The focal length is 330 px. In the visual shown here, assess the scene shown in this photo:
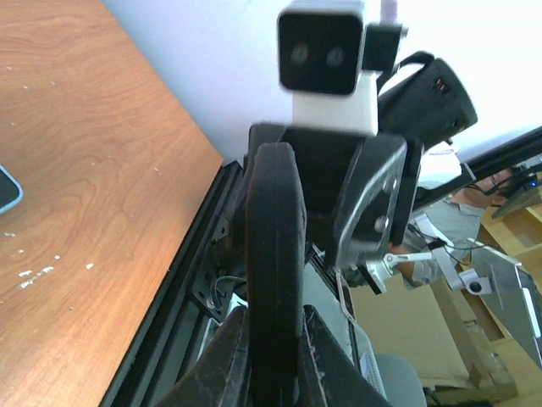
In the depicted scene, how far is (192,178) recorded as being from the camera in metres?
0.577

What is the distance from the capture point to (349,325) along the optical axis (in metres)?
0.942

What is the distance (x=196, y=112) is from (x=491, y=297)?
2.560 feet

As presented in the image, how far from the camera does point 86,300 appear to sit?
30.7 cm

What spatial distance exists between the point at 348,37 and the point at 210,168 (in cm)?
52.1

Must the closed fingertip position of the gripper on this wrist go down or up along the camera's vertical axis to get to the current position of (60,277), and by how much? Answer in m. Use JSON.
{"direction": "down", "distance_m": 0.031}

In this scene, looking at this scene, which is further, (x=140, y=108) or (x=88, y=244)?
(x=140, y=108)

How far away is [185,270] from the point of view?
44.4cm

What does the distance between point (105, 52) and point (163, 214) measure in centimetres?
28.7

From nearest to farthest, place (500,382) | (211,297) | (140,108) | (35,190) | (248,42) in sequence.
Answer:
(35,190) < (211,297) < (140,108) < (248,42) < (500,382)

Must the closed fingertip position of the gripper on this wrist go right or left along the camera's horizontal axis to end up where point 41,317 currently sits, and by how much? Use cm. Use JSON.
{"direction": "left", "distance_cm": 18.6}

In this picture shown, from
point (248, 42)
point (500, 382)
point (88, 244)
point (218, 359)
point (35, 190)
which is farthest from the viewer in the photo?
point (500, 382)

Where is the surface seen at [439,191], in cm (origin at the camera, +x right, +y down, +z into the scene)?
(25.5, -2.0, 49.2)

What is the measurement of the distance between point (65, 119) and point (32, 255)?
0.591 feet

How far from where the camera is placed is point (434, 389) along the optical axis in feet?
10.018

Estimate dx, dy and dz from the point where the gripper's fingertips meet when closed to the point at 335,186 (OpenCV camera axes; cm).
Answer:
(3.7, -4.5, 9.3)

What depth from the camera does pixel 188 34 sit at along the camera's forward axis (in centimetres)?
63.8

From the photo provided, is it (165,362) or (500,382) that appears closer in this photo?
(165,362)

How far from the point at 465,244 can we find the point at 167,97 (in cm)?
78.2

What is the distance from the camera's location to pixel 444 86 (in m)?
0.227

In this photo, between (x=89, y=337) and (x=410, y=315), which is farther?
(x=410, y=315)

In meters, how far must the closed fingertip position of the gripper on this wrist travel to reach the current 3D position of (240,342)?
0.027

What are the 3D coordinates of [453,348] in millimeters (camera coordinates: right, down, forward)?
(1777, 1383, 3145)

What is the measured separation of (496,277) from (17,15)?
0.913 m

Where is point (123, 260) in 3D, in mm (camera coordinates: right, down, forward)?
(-160, 62, 365)

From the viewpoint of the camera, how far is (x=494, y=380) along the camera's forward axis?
9.754 feet

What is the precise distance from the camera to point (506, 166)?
704mm
